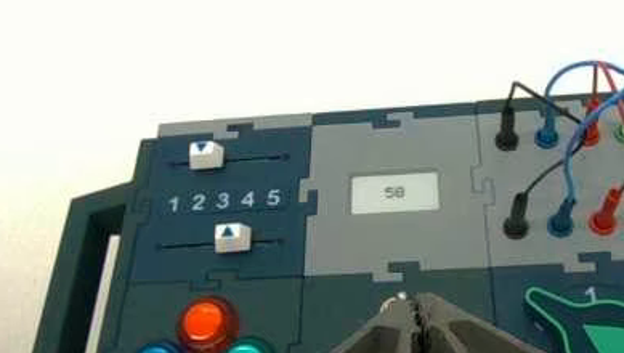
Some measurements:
1. Checking: how far is the spot at (x=610, y=340) from my camera right now, in millimeters? A rough figure will do. Tell me briefly.
Roughly 291mm from the viewpoint.
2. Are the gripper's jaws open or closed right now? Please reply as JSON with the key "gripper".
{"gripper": "closed"}
3. Can you tell if the top slider at (x=206, y=156) is more than 870mm away from the camera? Return a boolean.
False
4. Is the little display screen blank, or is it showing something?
The screen is showing a number.
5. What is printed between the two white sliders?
The numbers 1 to 5
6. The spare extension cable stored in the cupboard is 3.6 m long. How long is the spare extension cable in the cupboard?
3.6 m
